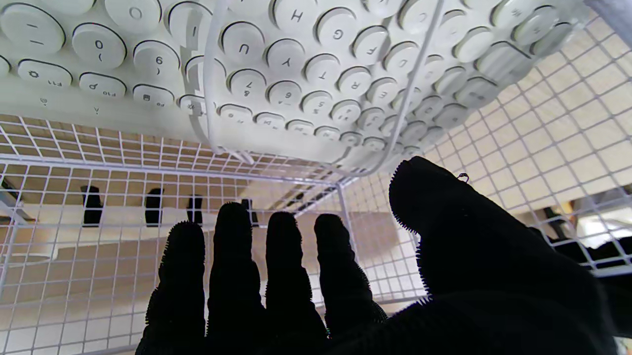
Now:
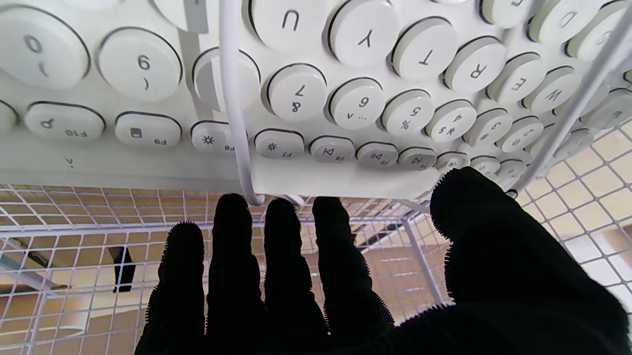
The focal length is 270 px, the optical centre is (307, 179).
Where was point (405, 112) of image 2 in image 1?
[314, 103]
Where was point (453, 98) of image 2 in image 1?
[344, 99]
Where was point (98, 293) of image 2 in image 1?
[64, 226]
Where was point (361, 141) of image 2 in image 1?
[289, 118]
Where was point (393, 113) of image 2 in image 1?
[307, 103]
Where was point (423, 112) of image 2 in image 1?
[326, 105]
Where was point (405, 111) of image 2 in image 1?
[314, 103]
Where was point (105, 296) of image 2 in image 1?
[72, 230]
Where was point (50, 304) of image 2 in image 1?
[21, 232]
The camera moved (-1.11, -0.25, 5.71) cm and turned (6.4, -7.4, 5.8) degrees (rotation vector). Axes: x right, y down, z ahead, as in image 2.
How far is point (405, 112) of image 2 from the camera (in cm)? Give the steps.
In image 1: (314, 103)
Lens distortion: small
With the camera's turn undone = (314, 103) rotated by (-6.4, 7.4, -5.8) degrees = (342, 132)
Parallax in x = 342 - 405 = -63 px
Pixels from centre = 342 - 307 = 35 px
Depth = (focal length · move right - pixels from centre · move ahead) / parallax = (270 · (-1.11) - 35 · 5.71) / (-63) = (-299.7 - 199.85) / (-63) = -499.55 / (-63) = 7.9 cm
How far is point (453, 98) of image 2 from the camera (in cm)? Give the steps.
In image 1: (344, 99)
Lens distortion: small
With the camera's turn undone = (344, 99) rotated by (-6.4, 7.4, -5.8) degrees = (372, 124)
Parallax in x = 372 - 453 = -81 px
Pixels from centre = 372 - 307 = 65 px
Depth = (focal length · move right - pixels from centre · move ahead) / parallax = (270 · (-1.11) - 65 · 5.71) / (-81) = (-299.7 - 371.15) / (-81) = -670.85 / (-81) = 8.3 cm
